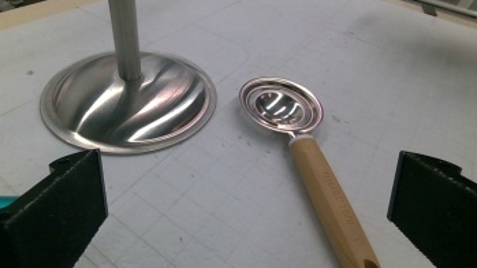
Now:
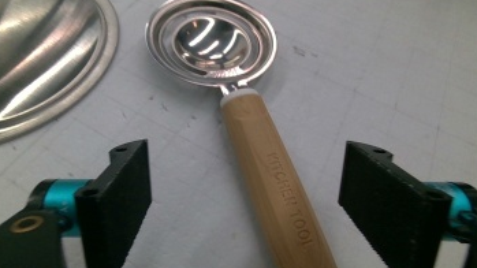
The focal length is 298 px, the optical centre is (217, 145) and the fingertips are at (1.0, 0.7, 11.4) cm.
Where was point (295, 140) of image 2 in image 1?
[337, 172]
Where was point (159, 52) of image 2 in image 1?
[246, 108]
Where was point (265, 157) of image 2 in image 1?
[321, 174]
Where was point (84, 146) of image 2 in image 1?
[199, 161]
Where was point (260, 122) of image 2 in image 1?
[317, 154]
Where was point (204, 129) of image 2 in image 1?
[276, 159]
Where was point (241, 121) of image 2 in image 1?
[304, 152]
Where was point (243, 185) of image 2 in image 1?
[304, 194]
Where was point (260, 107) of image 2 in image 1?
[316, 146]
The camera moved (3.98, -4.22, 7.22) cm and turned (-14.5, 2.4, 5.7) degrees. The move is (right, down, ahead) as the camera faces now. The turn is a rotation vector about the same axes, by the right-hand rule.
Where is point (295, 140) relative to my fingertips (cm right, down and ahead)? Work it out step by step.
Same point in image 1: (337, 172)
Lens distortion: small
Without the rotation = (337, 172) rotated by (14.5, -2.4, -5.7) degrees = (323, 85)
Parallax in y = 85 - 140 = -55 px
Pixels from centre = 85 - 145 = -60 px
Depth = (focal length · move down - pixels from centre · move ahead) / parallax = (298 · (-4.22) - (-60) · 7.22) / (-55) = (-1257.56 - (-433.2)) / (-55) = -824.36 / (-55) = 15.0 cm
Right of the camera = (x - centre x) · depth / focal length = (295 - 217) · 15.0 / 298 = 3.9 cm
Down from the camera = (y - centre y) · depth / focal length = (140 - 145) · 15.0 / 298 = -0.3 cm
Offset = (right, down, depth) - fingertips = (3.9, -0.3, 15.0) - (1.0, 0.7, 11.4) = (2.9, -1.0, 3.6) cm
If I closed now, would that point be between the fingertips? no
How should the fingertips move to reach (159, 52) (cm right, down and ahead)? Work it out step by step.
Same point in image 1: (246, 108)
Lens distortion: small
Without the rotation = (246, 108) rotated by (14.5, -2.4, -5.7) degrees = (227, 25)
Parallax in x = 227 - 159 = 68 px
Pixels from centre = 227 - 217 = 10 px
Depth = (focal length · move right - pixels from centre · move ahead) / parallax = (298 · 3.98 - 10 · 7.22) / 68 = (1186.04 - 72.2) / 68 = 1113.84 / 68 = 16.4 cm
Right of the camera = (x - centre x) · depth / focal length = (159 - 217) · 16.4 / 298 = -3.2 cm
Down from the camera = (y - centre y) · depth / focal length = (52 - 145) · 16.4 / 298 = -5.1 cm
Offset = (right, down, depth) - fingertips = (-3.2, -5.1, 16.4) - (1.0, 0.7, 11.4) = (-4.2, -5.8, 5.0) cm
If I closed now, would that point be between the fingertips? no
